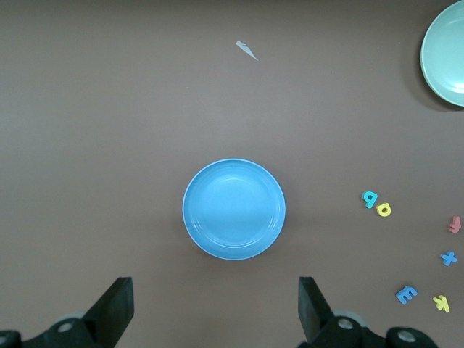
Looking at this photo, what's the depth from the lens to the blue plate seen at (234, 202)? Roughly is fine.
About 56 centimetres from the camera.

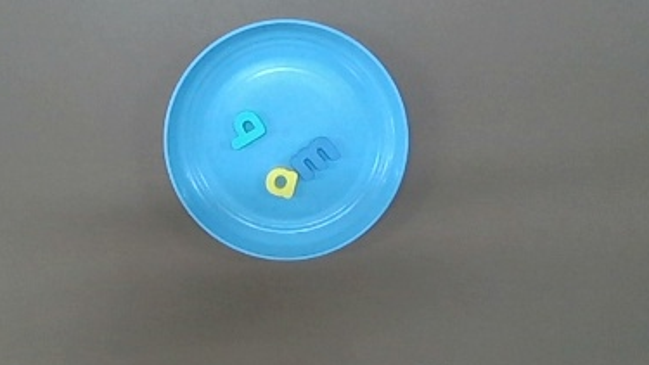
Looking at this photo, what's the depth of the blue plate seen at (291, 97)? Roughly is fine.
About 56 centimetres from the camera.

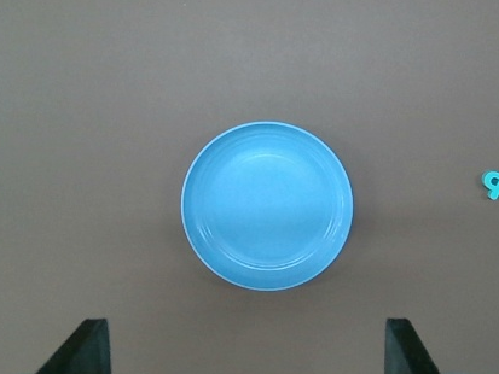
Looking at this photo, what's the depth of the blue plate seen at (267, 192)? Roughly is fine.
About 56 centimetres from the camera.

